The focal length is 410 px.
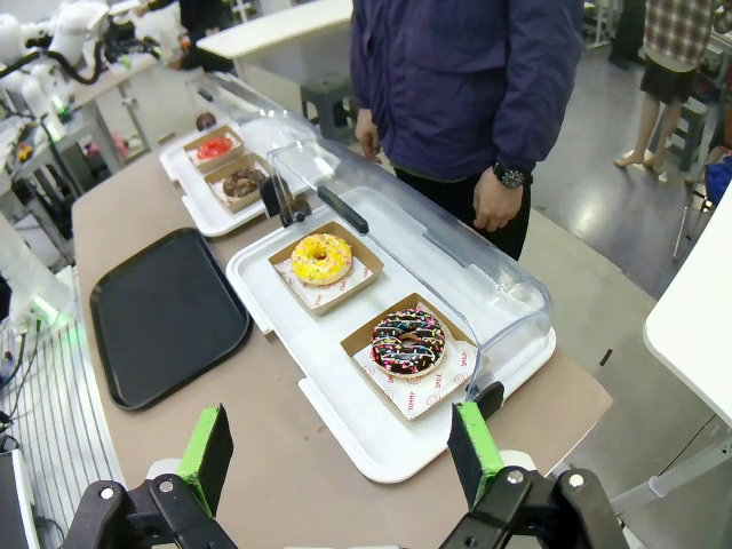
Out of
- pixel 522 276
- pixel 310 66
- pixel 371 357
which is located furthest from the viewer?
pixel 310 66

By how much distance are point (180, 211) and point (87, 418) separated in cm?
48.5

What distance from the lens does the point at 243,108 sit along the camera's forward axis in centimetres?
69.6

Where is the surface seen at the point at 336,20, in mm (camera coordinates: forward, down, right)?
(1490, -1099, -125)

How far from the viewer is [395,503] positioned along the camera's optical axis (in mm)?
414

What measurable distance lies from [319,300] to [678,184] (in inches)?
96.85

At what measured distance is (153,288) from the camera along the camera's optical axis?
27.16 inches

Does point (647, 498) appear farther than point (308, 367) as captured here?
Yes

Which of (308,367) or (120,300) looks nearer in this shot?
(308,367)

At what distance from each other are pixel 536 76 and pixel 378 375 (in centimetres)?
45.5

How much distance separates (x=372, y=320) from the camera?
54.3 centimetres

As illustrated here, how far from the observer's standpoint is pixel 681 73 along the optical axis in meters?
1.380

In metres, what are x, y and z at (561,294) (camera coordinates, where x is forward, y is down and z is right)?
(1.568, 0.048, 0.794)

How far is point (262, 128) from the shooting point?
25.85 inches

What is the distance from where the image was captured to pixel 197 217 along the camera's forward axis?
2.526ft

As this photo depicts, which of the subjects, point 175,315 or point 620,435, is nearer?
point 175,315

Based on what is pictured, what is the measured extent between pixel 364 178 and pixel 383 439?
0.343 meters

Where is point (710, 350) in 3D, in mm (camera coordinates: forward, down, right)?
(462, 102, 517)

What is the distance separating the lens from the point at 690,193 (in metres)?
1.827

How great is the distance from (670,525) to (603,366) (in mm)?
651

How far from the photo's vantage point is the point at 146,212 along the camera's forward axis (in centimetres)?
85.4

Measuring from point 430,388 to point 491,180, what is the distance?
1.071 ft

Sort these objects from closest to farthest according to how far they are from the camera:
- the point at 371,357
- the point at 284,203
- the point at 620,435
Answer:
the point at 371,357, the point at 284,203, the point at 620,435
